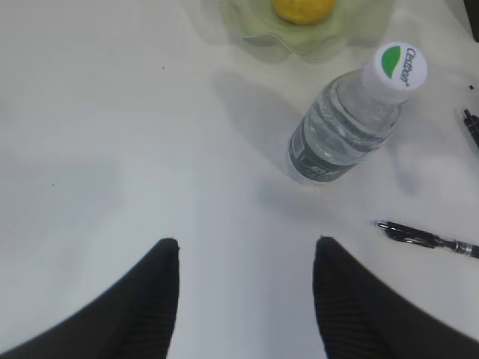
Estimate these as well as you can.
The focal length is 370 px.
Where does the bottle @ [353, 116] sit relative to the end effector, in its frame, along all three axes (centimetres)?
Right by 7.0 centimetres, up by 1.9 centimetres and forward by 13.2 centimetres
Before grasping the cap @ [397, 71], does the gripper need to go left? True or false?
False
Which way should the end effector shift to line up with the black pen @ [398, 232], left or right?
Right
How far ahead along the tool axis is the cap @ [397, 71] from the TCP (centimetres)?
10.5 centimetres
The black pen @ [398, 232] — how far ahead of the fingertips along the approach axis (centimetres)?
20.6 centimetres
Homework: given the wrist camera view, must the robot's hand move up or down to point directly at the cap @ [397, 71]?
Up
